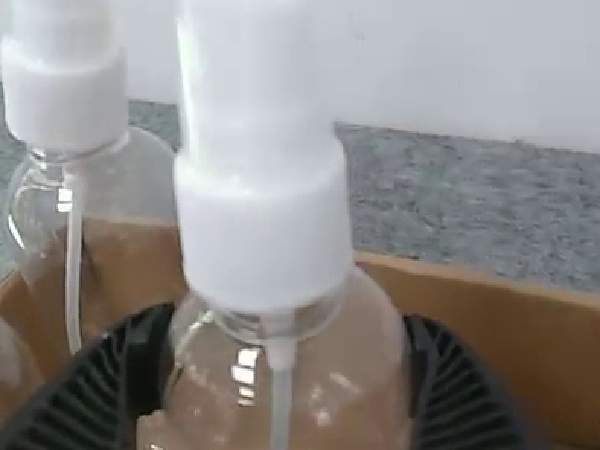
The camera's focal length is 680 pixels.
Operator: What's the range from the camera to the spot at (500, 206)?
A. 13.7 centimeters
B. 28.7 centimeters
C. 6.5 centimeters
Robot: B
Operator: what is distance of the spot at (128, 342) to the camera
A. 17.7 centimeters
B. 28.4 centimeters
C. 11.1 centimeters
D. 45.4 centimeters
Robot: C
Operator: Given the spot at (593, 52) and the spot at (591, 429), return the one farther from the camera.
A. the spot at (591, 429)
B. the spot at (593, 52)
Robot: B
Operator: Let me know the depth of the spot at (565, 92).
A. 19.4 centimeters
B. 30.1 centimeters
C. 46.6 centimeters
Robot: B
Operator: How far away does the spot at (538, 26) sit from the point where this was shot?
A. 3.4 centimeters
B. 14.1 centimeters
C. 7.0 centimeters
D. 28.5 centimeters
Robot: D
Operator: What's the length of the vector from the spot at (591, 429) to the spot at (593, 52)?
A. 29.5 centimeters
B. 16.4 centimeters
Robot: B
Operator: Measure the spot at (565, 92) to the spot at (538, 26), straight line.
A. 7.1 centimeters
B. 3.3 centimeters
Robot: B
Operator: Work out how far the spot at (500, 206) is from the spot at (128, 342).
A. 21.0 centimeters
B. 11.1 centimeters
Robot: A
